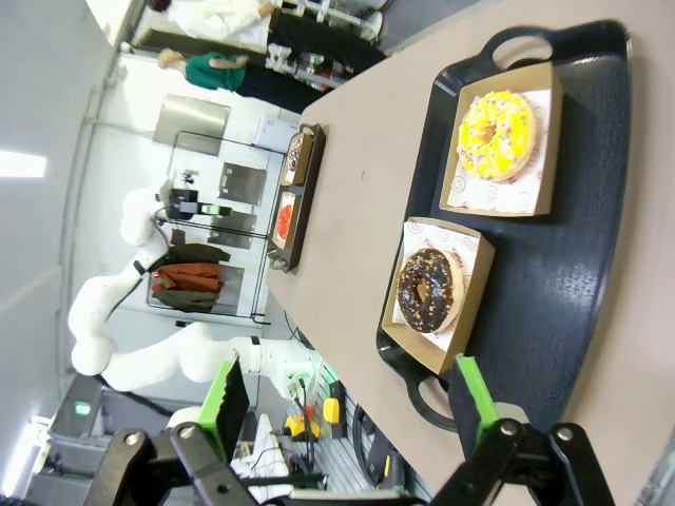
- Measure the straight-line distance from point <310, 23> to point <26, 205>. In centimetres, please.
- The distance is about 256.6 cm.
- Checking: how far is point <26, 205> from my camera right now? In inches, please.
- Depth: 91.7 in.
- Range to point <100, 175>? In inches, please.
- That's 144.0 in.
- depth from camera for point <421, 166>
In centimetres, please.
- It's about 46.6 cm away.
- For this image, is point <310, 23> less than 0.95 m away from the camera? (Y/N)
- N.
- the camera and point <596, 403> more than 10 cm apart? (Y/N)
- Y.
